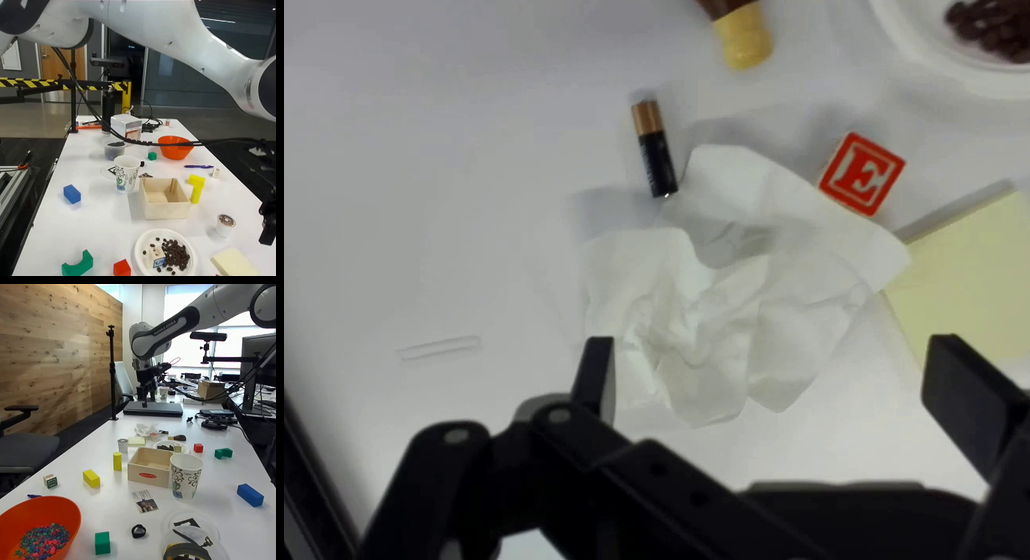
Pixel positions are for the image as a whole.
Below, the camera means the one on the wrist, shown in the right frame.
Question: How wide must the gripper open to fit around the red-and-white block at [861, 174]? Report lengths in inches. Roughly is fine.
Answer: Maybe 1 inch.

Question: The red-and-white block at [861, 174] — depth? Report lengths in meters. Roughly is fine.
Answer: 0.27 meters from the camera.

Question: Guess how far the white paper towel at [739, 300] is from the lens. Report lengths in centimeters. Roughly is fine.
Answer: Close to 31 centimeters.

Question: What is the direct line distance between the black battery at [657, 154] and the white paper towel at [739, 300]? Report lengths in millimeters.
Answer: Straight line: 88 millimeters.

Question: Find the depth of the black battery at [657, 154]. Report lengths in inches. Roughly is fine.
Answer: Maybe 12 inches.

